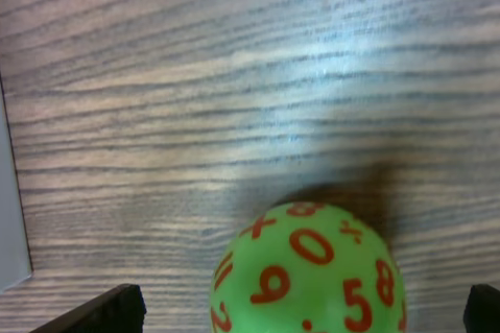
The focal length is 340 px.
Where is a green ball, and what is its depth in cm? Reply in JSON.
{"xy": [308, 310], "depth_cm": 8.5}
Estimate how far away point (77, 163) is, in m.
0.156
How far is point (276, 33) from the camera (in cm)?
13.4
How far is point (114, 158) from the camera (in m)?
0.153
